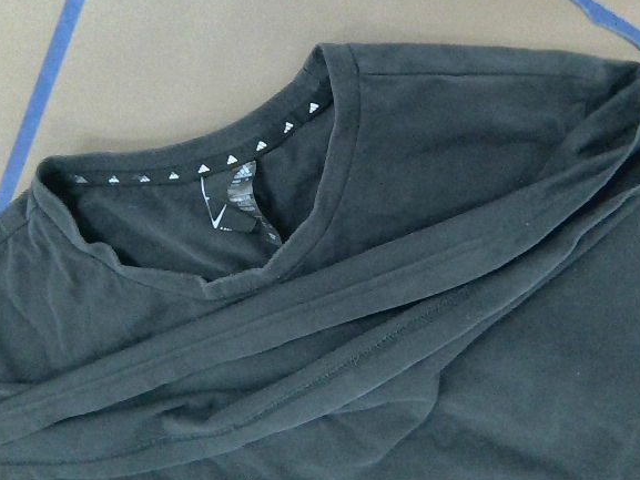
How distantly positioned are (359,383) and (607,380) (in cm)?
13.7

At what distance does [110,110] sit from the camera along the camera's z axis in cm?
30.4

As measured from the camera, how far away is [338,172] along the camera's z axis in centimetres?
29.3

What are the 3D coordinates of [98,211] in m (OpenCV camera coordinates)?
(-0.136, -0.018, 0.319)

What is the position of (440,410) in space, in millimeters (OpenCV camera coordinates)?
(71, 100, 301)

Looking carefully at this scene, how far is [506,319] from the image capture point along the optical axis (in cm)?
28.6

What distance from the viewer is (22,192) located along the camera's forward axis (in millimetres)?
325

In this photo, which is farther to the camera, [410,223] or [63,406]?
[63,406]

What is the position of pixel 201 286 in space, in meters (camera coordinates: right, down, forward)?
(-0.071, 0.028, 0.310)

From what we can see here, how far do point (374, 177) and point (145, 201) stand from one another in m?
0.139

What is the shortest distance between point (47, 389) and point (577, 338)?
33.8cm

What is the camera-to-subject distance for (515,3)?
27.2 centimetres

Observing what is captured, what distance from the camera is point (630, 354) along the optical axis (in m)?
0.278

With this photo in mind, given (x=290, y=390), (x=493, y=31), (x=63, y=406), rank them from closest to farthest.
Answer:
(x=493, y=31) < (x=290, y=390) < (x=63, y=406)

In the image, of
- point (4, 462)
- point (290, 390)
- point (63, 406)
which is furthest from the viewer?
point (4, 462)

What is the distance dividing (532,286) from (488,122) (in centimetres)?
9.1

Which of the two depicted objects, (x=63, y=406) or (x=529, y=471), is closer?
(x=529, y=471)

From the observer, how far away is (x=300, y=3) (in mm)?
282

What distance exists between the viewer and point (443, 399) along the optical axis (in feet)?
0.980

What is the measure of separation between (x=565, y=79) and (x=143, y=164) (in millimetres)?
239

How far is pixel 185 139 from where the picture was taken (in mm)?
307

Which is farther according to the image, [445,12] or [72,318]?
[72,318]

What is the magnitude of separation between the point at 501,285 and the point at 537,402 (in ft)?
0.253
